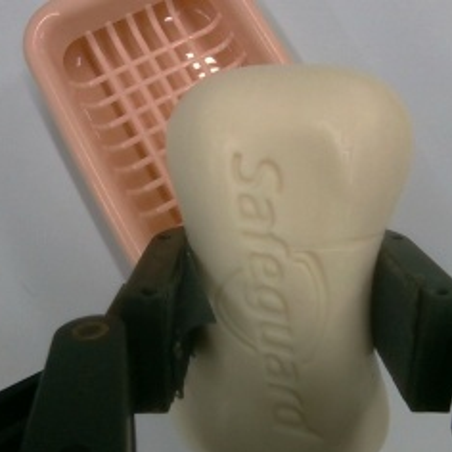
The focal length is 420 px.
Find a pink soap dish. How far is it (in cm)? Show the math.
Position in the image: (140, 106)
Edge pixels: (68, 145), (274, 36)
Size in the image = sqrt((274 - 68)^2 + (145 - 36)^2) = 233 px
Physical size ≈ 8.8 cm
Depth = focal length * physical size / size in the image = 420 * 8.8 / 233 = 15.9 cm
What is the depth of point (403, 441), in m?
0.17
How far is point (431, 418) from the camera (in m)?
0.17
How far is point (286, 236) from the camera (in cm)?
8.0
